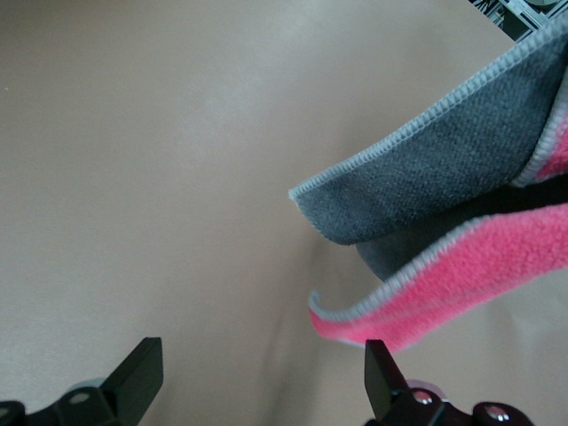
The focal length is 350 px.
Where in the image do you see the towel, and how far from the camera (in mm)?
(461, 284), 164 mm

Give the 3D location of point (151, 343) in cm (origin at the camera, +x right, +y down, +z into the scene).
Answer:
(-5.6, 5.3, 14.2)

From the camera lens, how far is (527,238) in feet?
0.478

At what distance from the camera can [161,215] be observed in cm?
34.3

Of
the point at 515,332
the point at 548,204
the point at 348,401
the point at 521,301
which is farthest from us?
the point at 521,301

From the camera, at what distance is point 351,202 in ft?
0.549

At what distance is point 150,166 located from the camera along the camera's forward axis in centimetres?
36.2

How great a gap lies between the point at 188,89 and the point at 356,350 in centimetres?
37.1

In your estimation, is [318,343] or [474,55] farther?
[474,55]

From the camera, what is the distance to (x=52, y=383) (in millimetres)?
251

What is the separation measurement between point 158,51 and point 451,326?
527 mm

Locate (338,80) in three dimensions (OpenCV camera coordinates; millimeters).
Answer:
(89, -236, 592)

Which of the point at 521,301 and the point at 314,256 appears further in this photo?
the point at 521,301

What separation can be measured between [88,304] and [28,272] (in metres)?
0.052

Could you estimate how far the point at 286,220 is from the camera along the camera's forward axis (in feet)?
1.349

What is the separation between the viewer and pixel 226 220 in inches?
14.75

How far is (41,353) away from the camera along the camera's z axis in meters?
0.256

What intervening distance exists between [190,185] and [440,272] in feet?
0.925
